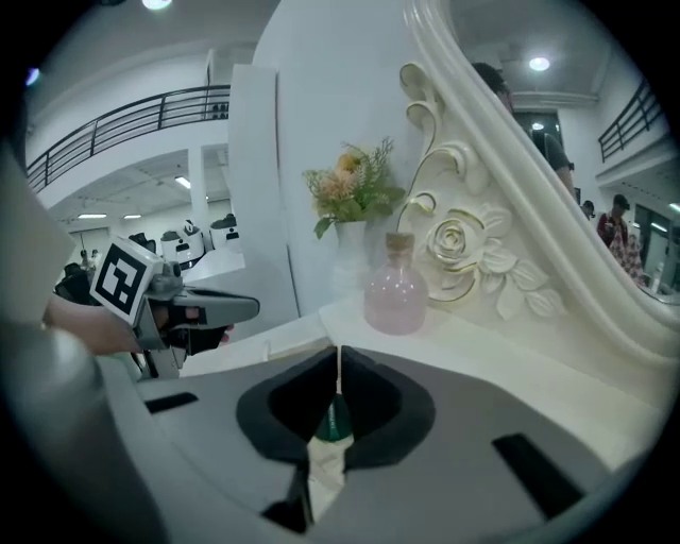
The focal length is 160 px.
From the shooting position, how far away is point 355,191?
0.223 metres

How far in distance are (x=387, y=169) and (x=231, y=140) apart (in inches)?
32.89

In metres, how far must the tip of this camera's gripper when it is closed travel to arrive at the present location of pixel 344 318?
0.098

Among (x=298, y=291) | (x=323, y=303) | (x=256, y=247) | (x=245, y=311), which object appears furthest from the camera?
(x=298, y=291)

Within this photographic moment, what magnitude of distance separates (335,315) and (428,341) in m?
0.119

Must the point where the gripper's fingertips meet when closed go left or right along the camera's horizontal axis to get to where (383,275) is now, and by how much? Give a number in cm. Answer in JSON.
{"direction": "right", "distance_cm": 5.5}

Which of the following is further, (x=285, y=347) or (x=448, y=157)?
(x=285, y=347)

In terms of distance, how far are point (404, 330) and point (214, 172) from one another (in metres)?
4.496

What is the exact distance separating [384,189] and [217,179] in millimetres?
4432

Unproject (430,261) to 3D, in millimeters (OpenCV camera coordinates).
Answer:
(108, -10, 174)

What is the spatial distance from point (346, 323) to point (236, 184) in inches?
33.01

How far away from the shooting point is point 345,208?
228 mm

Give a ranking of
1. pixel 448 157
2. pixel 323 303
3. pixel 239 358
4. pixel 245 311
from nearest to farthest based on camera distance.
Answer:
pixel 448 157 → pixel 245 311 → pixel 239 358 → pixel 323 303

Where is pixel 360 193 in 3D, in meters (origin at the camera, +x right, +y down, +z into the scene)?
(0.033, -0.116, 0.229)

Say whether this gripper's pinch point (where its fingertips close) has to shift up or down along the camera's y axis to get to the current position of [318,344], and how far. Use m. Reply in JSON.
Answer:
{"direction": "down", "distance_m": 0.051}

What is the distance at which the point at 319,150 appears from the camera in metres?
0.392

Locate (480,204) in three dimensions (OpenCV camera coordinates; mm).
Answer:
(142, -66, 123)

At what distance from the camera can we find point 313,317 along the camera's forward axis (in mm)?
355

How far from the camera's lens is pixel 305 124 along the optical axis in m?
0.420

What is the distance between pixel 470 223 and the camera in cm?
12.9

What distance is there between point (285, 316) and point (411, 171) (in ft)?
3.288

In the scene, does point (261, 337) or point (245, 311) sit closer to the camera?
point (245, 311)

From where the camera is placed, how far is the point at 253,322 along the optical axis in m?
0.870

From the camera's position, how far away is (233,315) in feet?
0.539

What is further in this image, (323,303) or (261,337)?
(323,303)

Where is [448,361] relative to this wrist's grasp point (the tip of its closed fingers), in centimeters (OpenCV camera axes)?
(11.1, 3.4, 1.6)

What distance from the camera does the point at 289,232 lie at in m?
0.798
